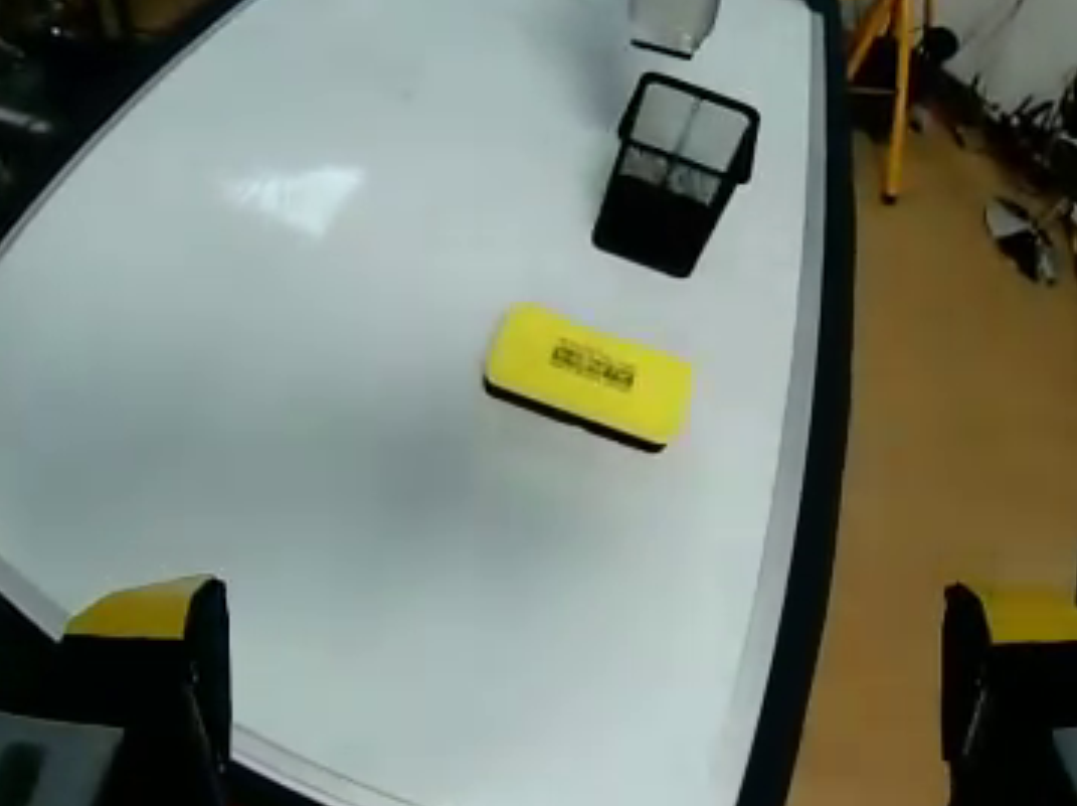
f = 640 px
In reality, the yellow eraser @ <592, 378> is 53mm wide.
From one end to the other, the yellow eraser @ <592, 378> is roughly 111mm.
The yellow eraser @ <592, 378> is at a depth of 340mm.
